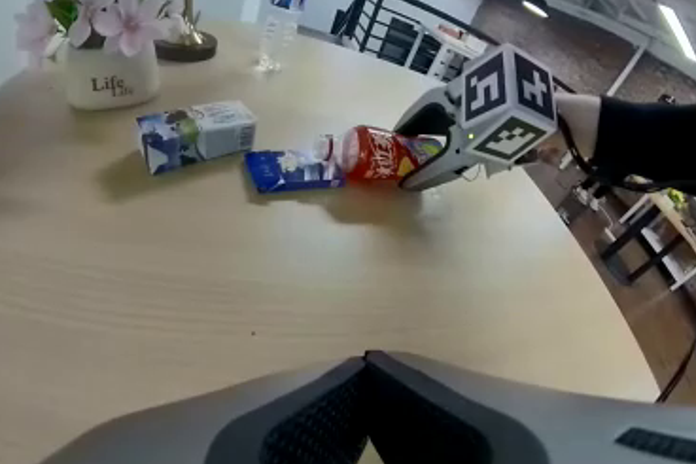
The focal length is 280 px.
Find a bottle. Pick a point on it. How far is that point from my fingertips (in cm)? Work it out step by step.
Where the fingertips would meet: at (382, 346), depth ≈ 11.0 cm
Bottle: at (371, 152), depth ≈ 31.7 cm
Forward = object depth - fingertip depth = 31.7 - 11.0 = 20.7 cm
Right of the fingertips ≈ 0.2 cm
Down from the fingertips ≈ -12.4 cm
Straight-line distance = sqrt(forward^2 + right^2 + down^2) = sqrt(20.7^2 + 0.2^2 + (-12.4)^2) = 24.1 cm
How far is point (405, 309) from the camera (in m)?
0.243
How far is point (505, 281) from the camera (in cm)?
31.5
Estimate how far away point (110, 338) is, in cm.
14.2
